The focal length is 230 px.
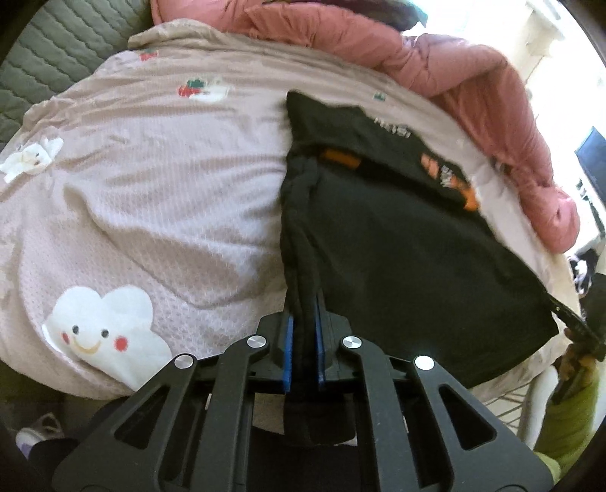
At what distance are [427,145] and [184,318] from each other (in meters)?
0.529

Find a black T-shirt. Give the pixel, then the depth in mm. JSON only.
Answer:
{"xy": [409, 265], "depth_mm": 197}

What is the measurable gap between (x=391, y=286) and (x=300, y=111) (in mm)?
268

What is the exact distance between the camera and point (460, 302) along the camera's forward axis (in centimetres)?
19.2

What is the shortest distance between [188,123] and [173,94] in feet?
0.322

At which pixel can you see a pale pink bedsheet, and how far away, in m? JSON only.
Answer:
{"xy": [152, 197], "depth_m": 0.159}

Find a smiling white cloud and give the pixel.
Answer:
(102,326)

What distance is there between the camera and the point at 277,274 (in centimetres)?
15.8

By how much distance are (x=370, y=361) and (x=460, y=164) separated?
592 mm

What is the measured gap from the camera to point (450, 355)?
15.4 cm

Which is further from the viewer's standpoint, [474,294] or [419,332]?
[474,294]

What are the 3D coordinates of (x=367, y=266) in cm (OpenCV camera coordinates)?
(5.1, 1.9, 17.7)

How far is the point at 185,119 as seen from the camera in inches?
9.62

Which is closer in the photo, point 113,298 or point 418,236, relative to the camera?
point 113,298

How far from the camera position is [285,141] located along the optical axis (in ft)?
0.912

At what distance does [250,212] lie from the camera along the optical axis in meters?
0.187

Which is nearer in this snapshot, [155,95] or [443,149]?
[155,95]

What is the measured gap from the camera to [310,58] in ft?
1.549

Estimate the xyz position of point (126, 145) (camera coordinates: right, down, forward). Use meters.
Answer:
(-0.199, -0.109, 0.191)

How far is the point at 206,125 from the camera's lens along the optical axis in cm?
24.6
